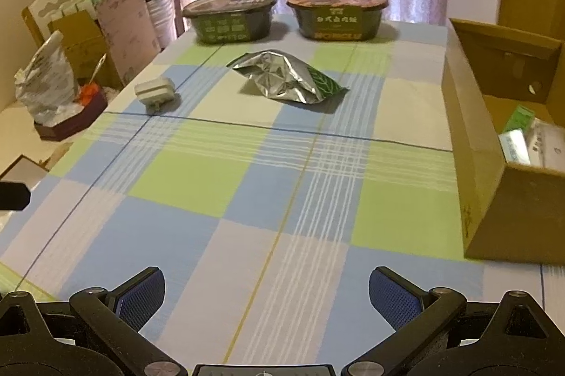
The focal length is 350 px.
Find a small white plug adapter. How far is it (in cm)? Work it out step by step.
Pixel: (155, 92)
Opposite edges: (139, 101), (175, 88)
Apparent span = √((175 − 139)² + (101 − 88)²) = 38 px
Physical span ≈ 6.4 cm
Depth = focal length × physical span / apparent span = 350 × 6.4 / 38 = 58.9 cm
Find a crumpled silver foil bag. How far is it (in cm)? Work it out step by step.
Pixel: (285, 77)
Opposite edges: (274, 100), (297, 58)
Apparent span = √((297 − 274)² + (100 − 58)²) = 48 px
Physical span ≈ 7.6 cm
Depth = focal length × physical span / apparent span = 350 × 7.6 / 48 = 55.4 cm
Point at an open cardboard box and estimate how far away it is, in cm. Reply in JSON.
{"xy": [536, 210], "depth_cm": 23.4}
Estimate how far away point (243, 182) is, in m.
0.430
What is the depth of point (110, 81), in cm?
127.7
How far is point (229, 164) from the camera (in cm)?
45.8
